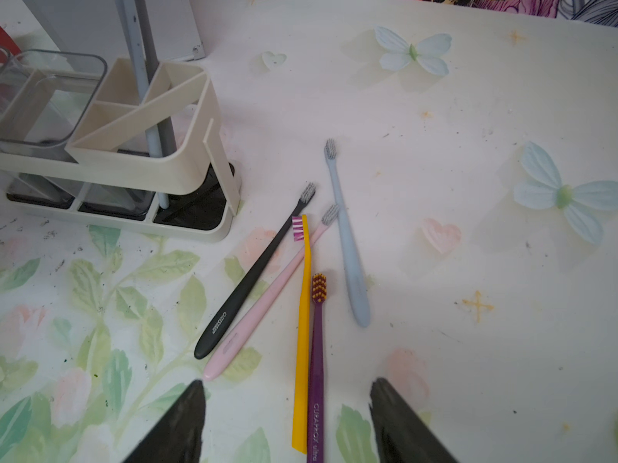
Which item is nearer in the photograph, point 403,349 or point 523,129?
point 403,349

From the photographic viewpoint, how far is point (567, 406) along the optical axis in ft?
0.71

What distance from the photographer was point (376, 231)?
266mm

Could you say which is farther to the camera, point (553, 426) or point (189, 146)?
point (553, 426)

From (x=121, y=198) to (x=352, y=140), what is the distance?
0.25 metres

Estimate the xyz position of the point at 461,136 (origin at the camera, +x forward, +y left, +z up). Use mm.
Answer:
(323, -175, 102)

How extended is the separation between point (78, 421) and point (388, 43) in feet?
1.71

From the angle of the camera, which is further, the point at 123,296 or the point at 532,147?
the point at 532,147

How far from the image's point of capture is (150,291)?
0.23 metres

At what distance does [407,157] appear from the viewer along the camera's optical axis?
30.6 centimetres

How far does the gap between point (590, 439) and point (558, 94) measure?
35.3 centimetres

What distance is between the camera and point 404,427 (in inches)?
2.80

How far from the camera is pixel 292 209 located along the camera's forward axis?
27.0 cm

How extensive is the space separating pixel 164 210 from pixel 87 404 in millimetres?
161

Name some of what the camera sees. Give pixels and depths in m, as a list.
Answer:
- holder [124, 172]: 0.159 m

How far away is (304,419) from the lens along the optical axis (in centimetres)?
19.1

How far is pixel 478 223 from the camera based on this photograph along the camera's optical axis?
0.28m

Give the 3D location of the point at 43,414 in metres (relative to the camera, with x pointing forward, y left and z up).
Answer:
(0.184, 0.212, -0.136)
